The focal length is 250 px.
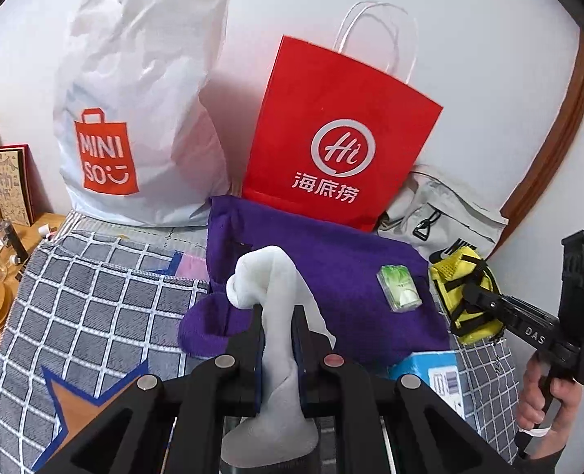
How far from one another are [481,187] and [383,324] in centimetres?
47.9

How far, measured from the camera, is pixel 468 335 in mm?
206

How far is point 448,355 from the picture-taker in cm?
25.2

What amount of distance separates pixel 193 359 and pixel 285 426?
0.190 m

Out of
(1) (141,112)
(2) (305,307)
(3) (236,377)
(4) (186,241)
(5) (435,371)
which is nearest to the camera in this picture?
(3) (236,377)

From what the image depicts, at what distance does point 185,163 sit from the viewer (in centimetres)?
24.1

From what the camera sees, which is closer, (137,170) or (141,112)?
(141,112)

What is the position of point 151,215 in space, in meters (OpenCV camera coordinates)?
(-0.175, -0.029, 0.279)

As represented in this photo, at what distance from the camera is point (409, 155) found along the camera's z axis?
12.44 inches

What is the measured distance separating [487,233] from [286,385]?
565 millimetres

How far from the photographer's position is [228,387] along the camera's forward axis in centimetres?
6.8

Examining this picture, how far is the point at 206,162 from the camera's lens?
0.280 meters

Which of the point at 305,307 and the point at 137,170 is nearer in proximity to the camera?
the point at 305,307

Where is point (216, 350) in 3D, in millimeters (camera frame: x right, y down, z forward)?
(-69, 106, 210)

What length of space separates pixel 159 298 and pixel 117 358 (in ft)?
0.286

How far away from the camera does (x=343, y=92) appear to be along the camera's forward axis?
0.256 metres

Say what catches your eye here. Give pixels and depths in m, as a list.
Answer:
- checked bedspread [96, 312]: 0.207 m
- purple towel [322, 276]: 0.354 m
- white soft cloth [270, 276]: 0.126 m
- blue box [436, 374]: 0.229 m
- white Miniso plastic bag [133, 100]: 0.167 m

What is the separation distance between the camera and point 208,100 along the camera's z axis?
350 millimetres
